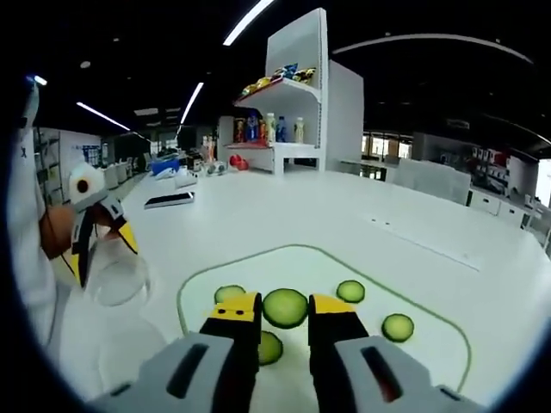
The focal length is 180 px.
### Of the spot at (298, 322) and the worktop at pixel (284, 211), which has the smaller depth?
The spot at (298, 322).

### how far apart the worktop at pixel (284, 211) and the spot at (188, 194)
31.0 centimeters.

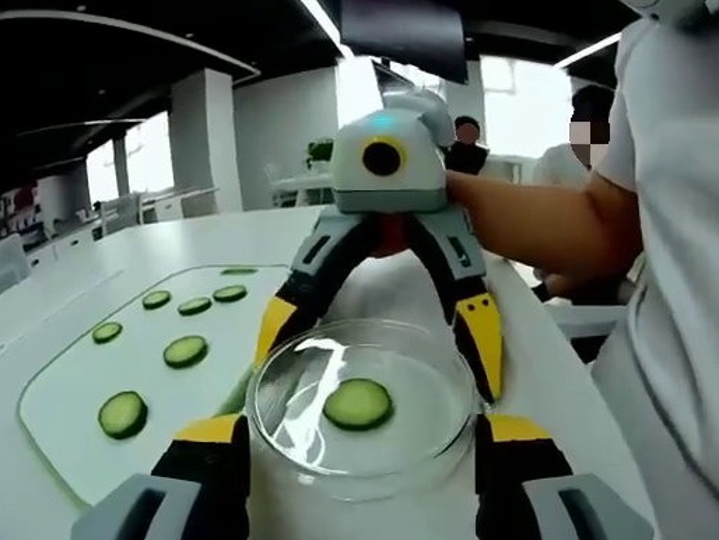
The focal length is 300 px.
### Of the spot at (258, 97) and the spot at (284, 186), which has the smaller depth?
The spot at (284, 186).

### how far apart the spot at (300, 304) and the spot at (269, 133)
500.4 centimeters.

